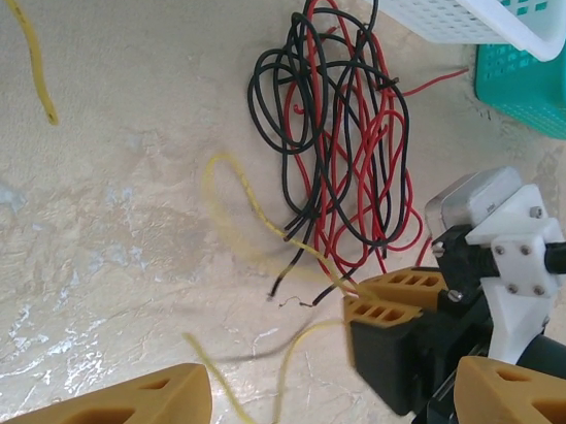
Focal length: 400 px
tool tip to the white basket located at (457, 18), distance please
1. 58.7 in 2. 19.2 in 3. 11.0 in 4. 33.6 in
3
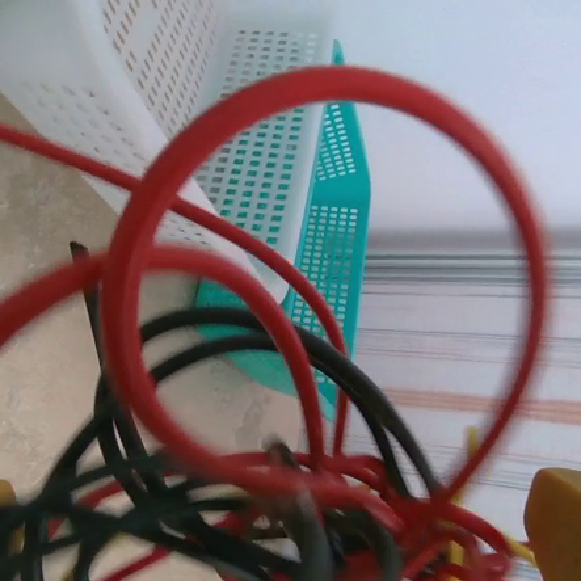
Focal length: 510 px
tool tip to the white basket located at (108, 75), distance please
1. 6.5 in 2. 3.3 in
1
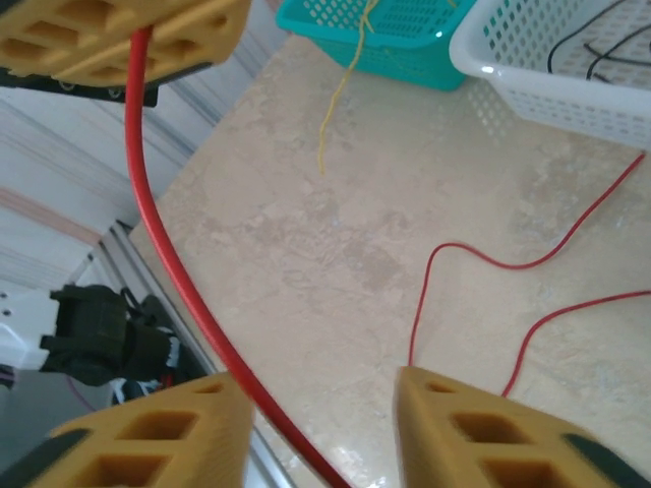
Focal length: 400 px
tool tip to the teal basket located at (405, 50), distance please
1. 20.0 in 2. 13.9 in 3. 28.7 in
2
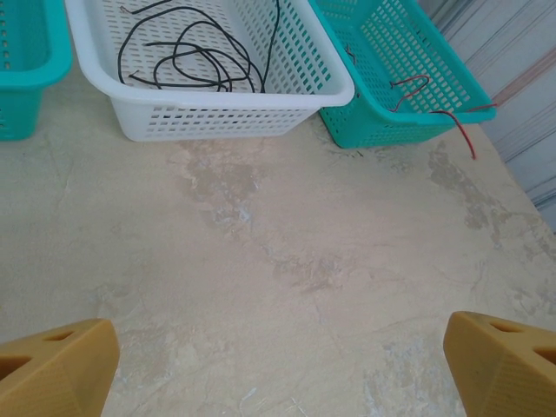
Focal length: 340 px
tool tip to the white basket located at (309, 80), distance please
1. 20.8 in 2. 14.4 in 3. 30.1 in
2
